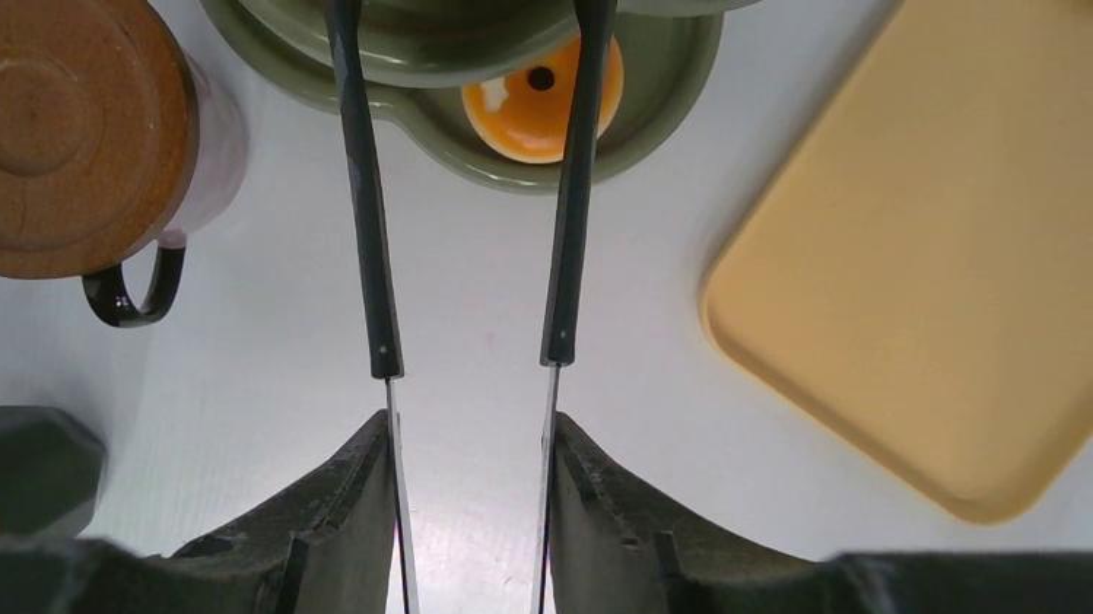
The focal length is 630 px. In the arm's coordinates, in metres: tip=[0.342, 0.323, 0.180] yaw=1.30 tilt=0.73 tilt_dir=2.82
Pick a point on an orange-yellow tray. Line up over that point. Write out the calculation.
Orange-yellow tray: at (898, 295)
Spot straight below the gripper: (461, 327)
Error right in the image ~ 0.226 m
Error up in the image ~ 0.016 m
Image right, in the arm's axes = (cos(yaw), sin(yaw)) = (cos(1.30), sin(1.30)) = (0.267, 0.964)
Image up, in the arm's axes = (-sin(yaw), cos(yaw)) = (-0.964, 0.267)
Move = error right * image right + error up * image up = 0.226 * (0.267, 0.964) + 0.016 * (-0.964, 0.267) = (0.045, 0.222) m
Target = tip + move = (0.342, 0.323) + (0.045, 0.222) = (0.387, 0.545) m
Length of the move = sqrt(0.045**2 + 0.222**2) = 0.227 m
Lined up already (within 0.02 m)? 0.227 >= 0.02, so no
